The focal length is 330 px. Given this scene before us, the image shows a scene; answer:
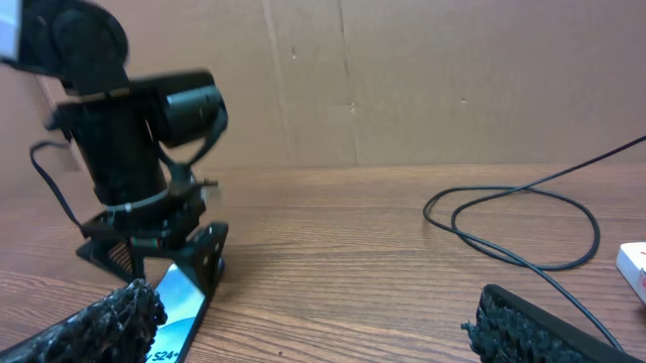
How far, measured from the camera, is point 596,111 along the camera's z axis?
49.5 cm

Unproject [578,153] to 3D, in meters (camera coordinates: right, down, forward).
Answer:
(0.419, -0.043, 0.525)

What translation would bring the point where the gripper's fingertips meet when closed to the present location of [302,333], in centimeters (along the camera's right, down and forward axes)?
(-1.7, 11.2, 21.7)

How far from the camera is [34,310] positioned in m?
0.407

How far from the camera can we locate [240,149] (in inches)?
29.04

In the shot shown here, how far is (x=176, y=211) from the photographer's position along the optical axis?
0.317 m

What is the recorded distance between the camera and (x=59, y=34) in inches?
8.80

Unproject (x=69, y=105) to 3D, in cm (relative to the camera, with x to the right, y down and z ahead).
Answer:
(-20.4, -6.1, 26.4)

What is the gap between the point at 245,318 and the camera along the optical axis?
0.340m

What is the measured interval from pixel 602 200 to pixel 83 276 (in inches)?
28.03

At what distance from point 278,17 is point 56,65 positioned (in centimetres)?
43.7

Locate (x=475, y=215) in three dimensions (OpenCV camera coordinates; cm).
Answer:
(21.1, 4.7, 44.1)

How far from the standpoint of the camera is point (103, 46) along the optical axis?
242mm

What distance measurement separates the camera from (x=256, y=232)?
0.491m

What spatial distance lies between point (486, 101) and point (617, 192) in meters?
0.218

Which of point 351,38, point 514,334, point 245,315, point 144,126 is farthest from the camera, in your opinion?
point 351,38

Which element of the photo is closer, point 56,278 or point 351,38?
point 56,278

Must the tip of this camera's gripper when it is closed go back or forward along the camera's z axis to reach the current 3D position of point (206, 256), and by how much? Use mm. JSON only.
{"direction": "forward", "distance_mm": 220}

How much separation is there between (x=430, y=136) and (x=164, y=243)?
47.2cm

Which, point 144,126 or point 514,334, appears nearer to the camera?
point 514,334

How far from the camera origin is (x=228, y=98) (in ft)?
2.278

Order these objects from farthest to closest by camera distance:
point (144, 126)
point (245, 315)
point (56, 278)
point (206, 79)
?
point (56, 278), point (245, 315), point (206, 79), point (144, 126)

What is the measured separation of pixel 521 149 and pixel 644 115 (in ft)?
0.526

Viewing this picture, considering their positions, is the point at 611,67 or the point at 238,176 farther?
the point at 238,176

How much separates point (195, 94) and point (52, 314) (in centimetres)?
33.2

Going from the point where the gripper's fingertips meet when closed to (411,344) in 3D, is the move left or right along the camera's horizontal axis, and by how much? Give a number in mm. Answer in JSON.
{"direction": "right", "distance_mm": 79}

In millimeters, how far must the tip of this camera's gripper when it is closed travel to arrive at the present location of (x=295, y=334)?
246
